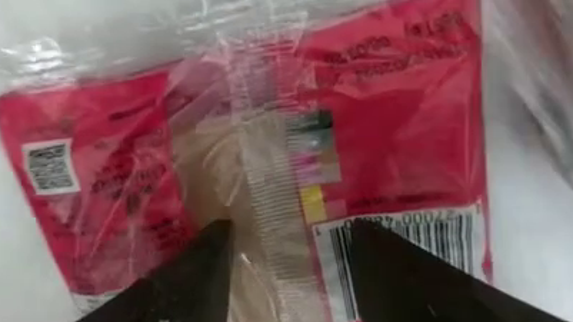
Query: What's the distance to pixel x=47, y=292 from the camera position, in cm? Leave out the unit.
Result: 9.6
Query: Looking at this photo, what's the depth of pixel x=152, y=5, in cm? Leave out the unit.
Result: 7.4
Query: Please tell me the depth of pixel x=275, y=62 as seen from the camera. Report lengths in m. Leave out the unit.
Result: 0.080
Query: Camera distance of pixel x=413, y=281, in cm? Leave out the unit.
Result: 7.7
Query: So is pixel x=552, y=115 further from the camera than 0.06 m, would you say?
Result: yes
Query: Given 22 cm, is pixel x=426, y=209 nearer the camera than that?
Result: yes
